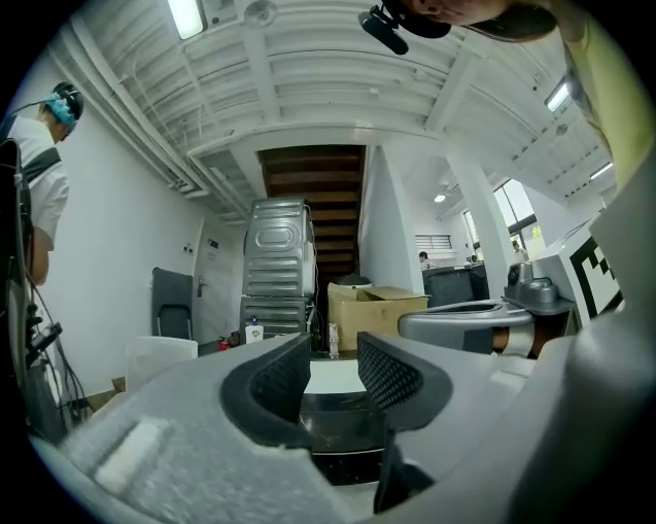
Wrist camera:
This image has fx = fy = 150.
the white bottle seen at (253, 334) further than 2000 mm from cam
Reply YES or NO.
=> NO
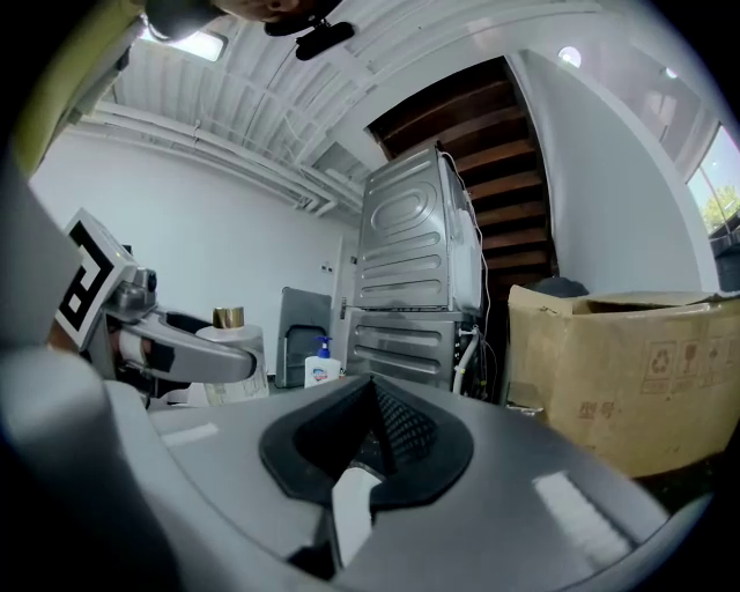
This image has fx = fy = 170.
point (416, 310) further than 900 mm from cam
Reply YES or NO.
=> NO
